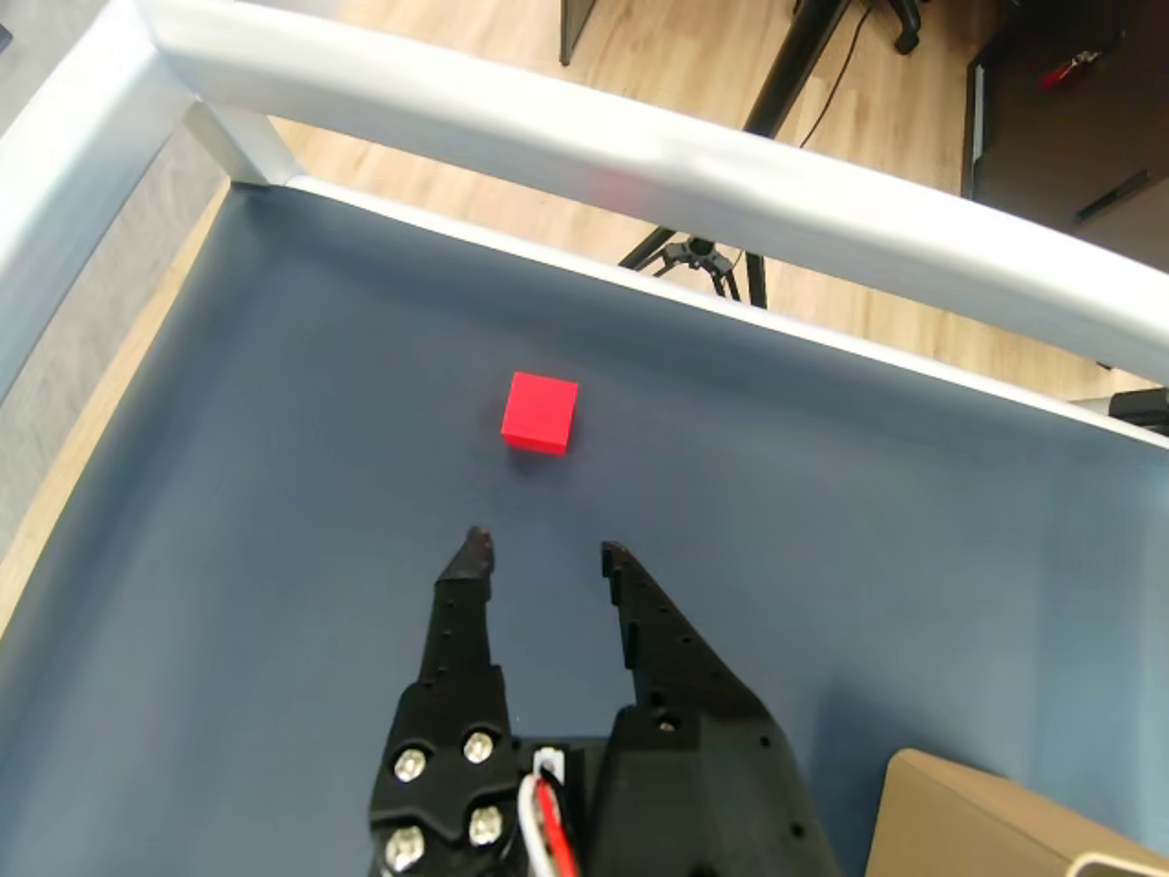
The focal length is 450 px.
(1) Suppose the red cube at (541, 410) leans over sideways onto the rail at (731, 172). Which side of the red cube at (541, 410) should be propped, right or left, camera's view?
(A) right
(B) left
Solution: (A) right
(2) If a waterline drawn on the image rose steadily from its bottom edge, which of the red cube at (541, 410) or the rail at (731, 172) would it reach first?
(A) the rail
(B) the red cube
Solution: (B) the red cube
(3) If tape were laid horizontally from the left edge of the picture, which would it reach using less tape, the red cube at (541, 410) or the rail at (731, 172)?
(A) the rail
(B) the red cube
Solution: (B) the red cube
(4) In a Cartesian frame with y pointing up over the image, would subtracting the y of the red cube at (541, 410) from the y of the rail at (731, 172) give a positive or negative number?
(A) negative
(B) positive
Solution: (B) positive
